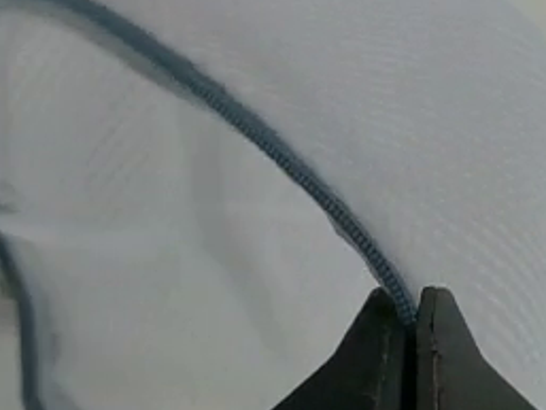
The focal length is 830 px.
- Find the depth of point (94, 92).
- 30.9 centimetres
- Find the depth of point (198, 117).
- 31.2 centimetres
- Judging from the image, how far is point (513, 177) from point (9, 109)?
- 19.2 centimetres
